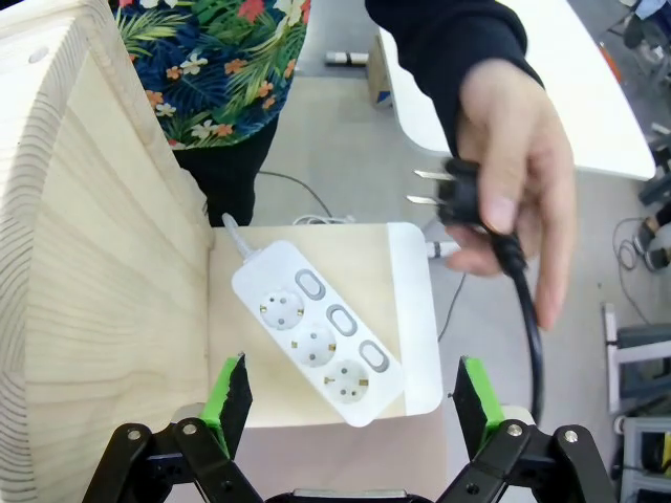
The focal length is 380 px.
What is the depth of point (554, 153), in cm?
17.4
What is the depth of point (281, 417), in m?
0.335
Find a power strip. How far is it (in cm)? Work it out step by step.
Location: (318, 330)
Opposite edges: (251, 255), (385, 408)
Size in pixels = √((385 - 251)² + (408 - 255)²) = 203 px
Real size ≈ 17.8 cm
Distance = focal length × real size / size in pixels = 380 × 17.8 / 203 = 33.3 cm
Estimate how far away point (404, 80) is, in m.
0.545
